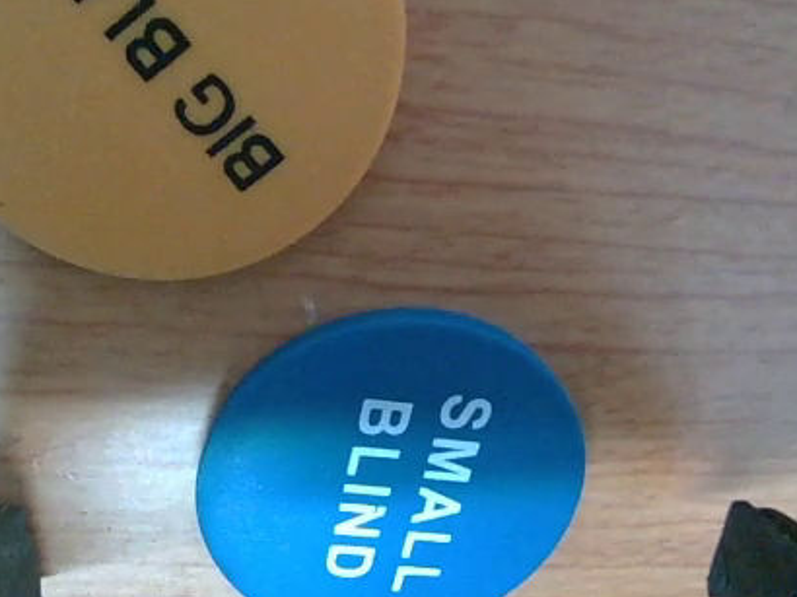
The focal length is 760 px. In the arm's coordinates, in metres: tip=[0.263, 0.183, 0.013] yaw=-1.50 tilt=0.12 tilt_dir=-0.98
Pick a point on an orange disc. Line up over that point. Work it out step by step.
Orange disc: pixel (142, 35)
Where the gripper would land: (375, 534)
Offset right in the picture ≈ -0.022 m
Offset up in the picture ≈ 0.061 m
Picture right, in the arm's axes = (cos(yaw), sin(yaw)) = (cos(-1.50), sin(-1.50)) = (0.071, -0.997)
Picture up, in the arm's axes = (-sin(yaw), cos(yaw)) = (0.997, 0.071)
Move = offset right × picture right + offset up × picture up = -0.022 × (0.071, -0.997) + 0.061 × (0.997, 0.071) = (0.059, 0.026) m
Goal = tip + move = (0.263, 0.183) + (0.059, 0.026) = (0.322, 0.209) m
Length of the move = √(0.059² + 0.026²) = 0.064 m
Lined up before moving (within 0.02 m)? 0.064 ≥ 0.02, so no
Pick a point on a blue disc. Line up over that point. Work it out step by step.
Blue disc: pixel (391, 469)
Where the gripper would land: (375, 534)
Offset right in the picture ≈ 0.002 m
Offset up in the picture ≈ 0.010 m
Picture right, in the arm's axes = (cos(yaw), sin(yaw)) = (cos(-1.50), sin(-1.50)) = (0.071, -0.997)
Picture up, in the arm's axes = (-sin(yaw), cos(yaw)) = (0.997, 0.071)
Move = offset right × picture right + offset up × picture up = 0.002 × (0.071, -0.997) + 0.010 × (0.997, 0.071) = (0.010, -0.001) m
Goal = tip + move = (0.263, 0.183) + (0.010, -0.001) = (0.273, 0.182) m
Length of the move = √(0.010² + (-0.001)²) = 0.010 m
Lined up before moving (within 0.02 m)? 0.010 < 0.02, so yes
